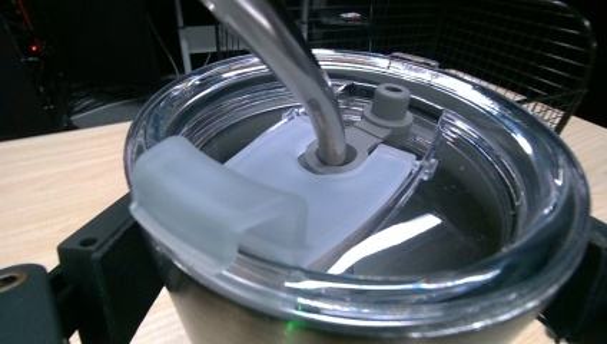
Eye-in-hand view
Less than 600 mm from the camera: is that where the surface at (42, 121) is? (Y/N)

N

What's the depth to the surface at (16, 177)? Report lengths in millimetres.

roughly 313 mm

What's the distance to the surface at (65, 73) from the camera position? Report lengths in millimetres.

roughly 1775 mm

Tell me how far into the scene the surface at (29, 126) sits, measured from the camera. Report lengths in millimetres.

roughly 1255 mm

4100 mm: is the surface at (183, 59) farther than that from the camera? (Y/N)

N

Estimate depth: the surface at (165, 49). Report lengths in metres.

roughly 1.859 m

